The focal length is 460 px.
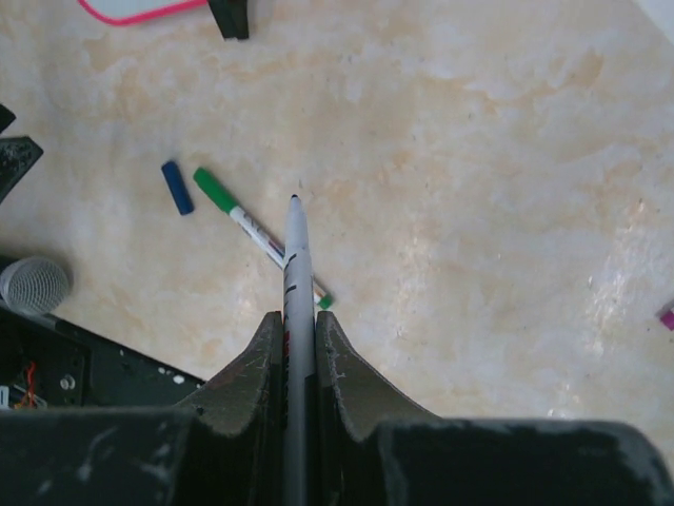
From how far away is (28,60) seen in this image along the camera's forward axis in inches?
15.13

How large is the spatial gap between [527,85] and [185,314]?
297mm

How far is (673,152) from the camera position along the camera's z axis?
25.1 centimetres

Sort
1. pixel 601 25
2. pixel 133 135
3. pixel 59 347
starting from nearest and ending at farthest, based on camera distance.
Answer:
1. pixel 601 25
2. pixel 133 135
3. pixel 59 347

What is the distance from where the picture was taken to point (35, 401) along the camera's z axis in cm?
44.2

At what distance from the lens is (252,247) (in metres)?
0.342

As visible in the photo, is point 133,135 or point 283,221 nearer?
point 283,221

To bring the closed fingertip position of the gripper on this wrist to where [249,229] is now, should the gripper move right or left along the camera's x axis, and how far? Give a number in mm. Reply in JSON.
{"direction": "left", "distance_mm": 53}

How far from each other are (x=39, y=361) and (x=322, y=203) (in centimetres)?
32.6

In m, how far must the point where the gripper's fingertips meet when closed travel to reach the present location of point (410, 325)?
0.177

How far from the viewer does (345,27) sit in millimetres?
296

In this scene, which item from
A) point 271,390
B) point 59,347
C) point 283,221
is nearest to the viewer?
point 271,390

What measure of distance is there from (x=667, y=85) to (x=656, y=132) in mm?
24

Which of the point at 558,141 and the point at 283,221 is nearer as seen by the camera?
the point at 558,141

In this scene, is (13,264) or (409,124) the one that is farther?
(13,264)

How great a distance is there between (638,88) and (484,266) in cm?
12.6

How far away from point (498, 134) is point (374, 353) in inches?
6.52

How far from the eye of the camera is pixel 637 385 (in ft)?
0.898

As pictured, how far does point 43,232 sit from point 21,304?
0.074 m

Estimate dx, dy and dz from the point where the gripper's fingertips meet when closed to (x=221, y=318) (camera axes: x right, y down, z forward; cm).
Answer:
(-8.2, 3.1, 21.3)

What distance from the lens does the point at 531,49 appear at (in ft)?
0.868

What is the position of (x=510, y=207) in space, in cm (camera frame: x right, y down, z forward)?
(10.5, -2.8, 28.1)

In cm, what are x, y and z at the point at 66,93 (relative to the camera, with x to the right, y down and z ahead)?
(-23.1, -13.6, 37.7)

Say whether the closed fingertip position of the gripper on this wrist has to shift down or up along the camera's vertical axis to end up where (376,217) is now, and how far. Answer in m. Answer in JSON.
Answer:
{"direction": "up", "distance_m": 0.045}

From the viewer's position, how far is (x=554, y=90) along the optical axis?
0.264 metres

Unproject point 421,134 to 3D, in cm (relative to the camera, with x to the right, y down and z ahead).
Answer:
(5.3, -7.5, 29.1)

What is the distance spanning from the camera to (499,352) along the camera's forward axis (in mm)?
296
